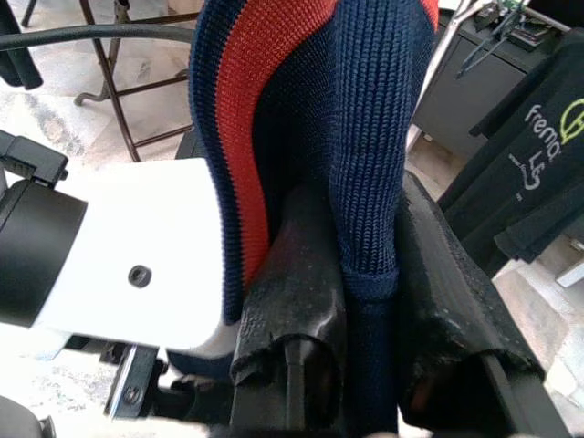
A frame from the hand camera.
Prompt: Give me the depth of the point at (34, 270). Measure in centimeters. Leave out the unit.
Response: 10.7

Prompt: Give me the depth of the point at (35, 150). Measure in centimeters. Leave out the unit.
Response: 12.8

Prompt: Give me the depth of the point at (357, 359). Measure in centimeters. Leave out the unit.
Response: 6.2

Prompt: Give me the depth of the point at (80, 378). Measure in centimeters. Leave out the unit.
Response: 81.1

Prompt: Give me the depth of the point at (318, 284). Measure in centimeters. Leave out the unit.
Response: 5.6

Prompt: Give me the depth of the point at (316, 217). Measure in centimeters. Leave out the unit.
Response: 6.8

